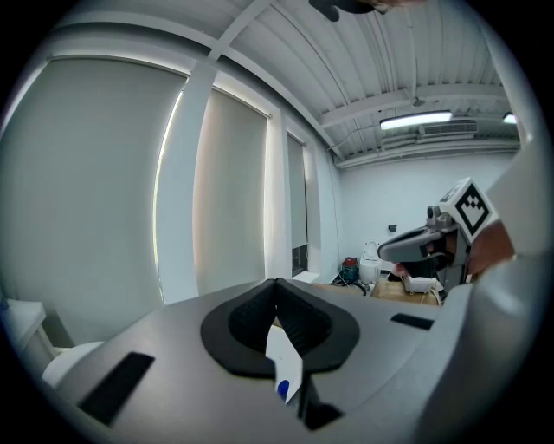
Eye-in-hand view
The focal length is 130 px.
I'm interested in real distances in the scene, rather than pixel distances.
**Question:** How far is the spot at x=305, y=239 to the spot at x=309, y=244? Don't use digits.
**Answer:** Twelve centimetres.

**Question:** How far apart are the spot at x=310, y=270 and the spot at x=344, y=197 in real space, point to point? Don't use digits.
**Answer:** One hundred eighty-eight centimetres.

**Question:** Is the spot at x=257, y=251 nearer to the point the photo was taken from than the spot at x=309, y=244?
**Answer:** Yes.

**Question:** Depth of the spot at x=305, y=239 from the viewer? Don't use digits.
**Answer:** One hundred eighty-five centimetres.

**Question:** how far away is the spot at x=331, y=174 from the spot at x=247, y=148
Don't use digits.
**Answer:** One hundred eighty centimetres.

